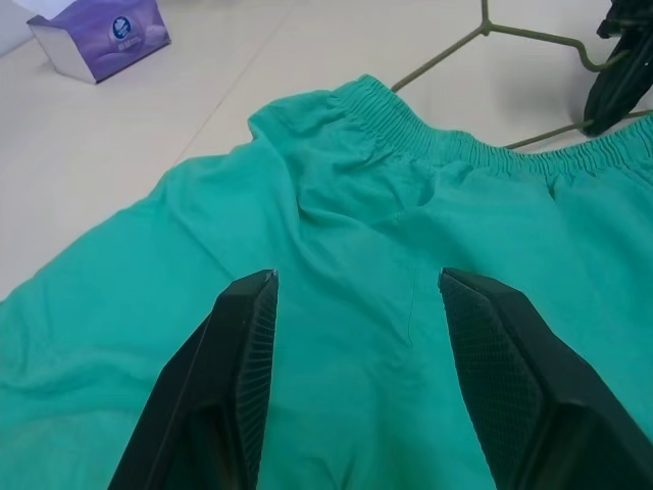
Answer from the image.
**Question:** More than 0.14 meters between the camera and point [531, 474]? Write 1 for yes and 0 for no.
**Answer:** 0

**Question:** Kindly provide the distance between point [369, 356] and point [253, 473]. (Unit: metres) Just the number.
**Answer:** 0.110

**Question:** Tell me the distance from the camera to point [369, 356]. (Unit: metres) Just the number.
**Answer:** 0.177

**Question:** What's the distance to point [445, 203] from the camera position, in metres? Just the number.
**Answer:** 0.219

**Question:** How much distance lies between point [434, 239] and point [445, 203], point to point, in metres? Just the number.
**Answer:** 0.024

**Question:** Between point [611, 251] and point [253, 473], which is nearer the lens?
**Answer:** point [253, 473]

**Question:** What depth would a depth sensor at the camera report for point [613, 267], in metres? Just the number.
**Answer:** 0.198

